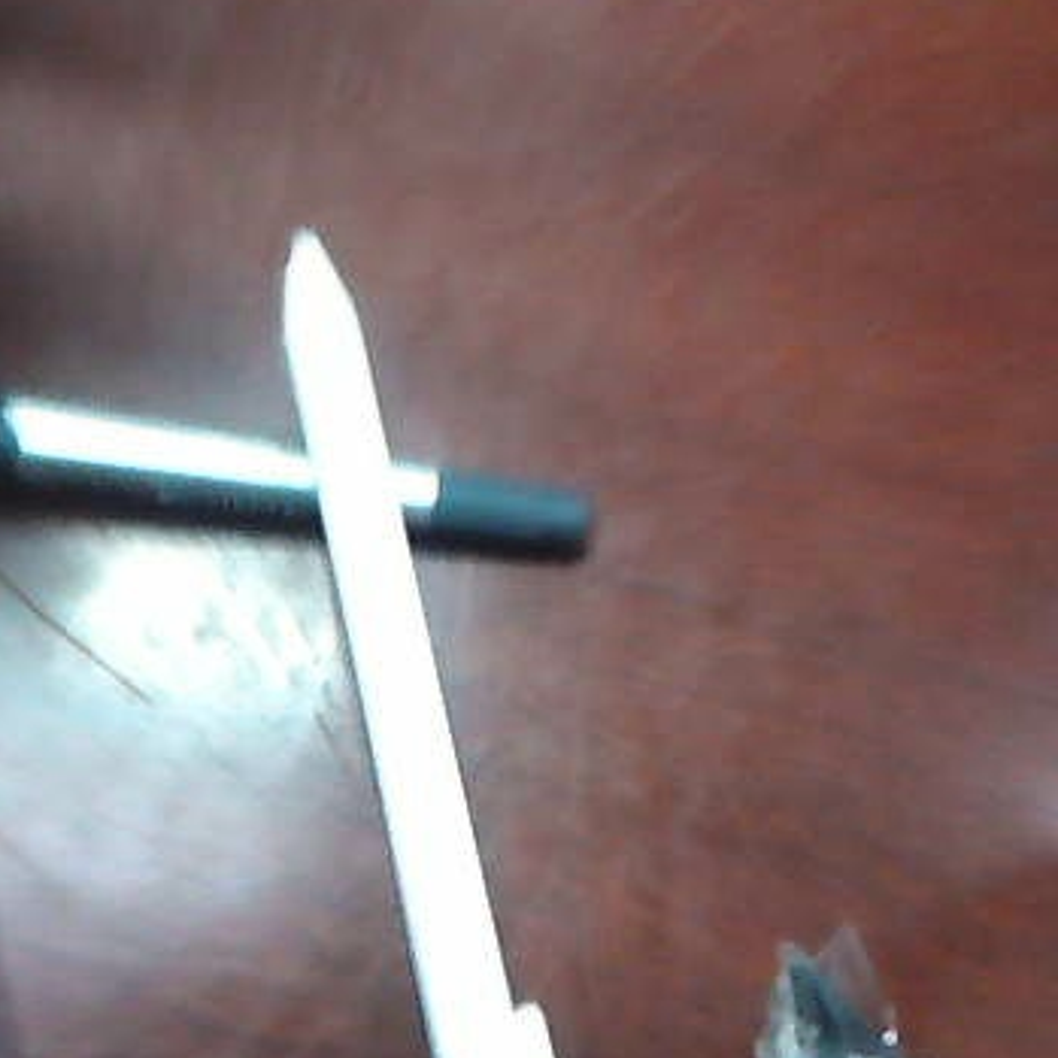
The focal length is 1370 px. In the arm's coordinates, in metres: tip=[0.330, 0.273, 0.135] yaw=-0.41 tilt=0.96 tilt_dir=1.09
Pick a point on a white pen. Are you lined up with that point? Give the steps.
White pen: at (404, 686)
Where the gripper would land if lowered vertically: (306, 1001)
Gap right in the image ≈ 0.010 m
Gap up in the image ≈ 0.039 m
Image right, in the arm's axes = (cos(yaw), sin(yaw)) = (cos(-0.41), sin(-0.41)) = (0.917, -0.399)
Image up, in the arm's axes = (-sin(yaw), cos(yaw)) = (0.399, 0.917)
Move = gap right × image right + gap up × image up = 0.010 × (0.917, -0.399) + 0.039 × (0.399, 0.917) = (0.025, 0.032) m
Goal = tip + move = (0.330, 0.273) + (0.025, 0.032) = (0.355, 0.305) m
Length of the move = √(0.025² + 0.032²) = 0.041 m
Lined up (within 0.02 m)? 0.041 ≥ 0.02, so no
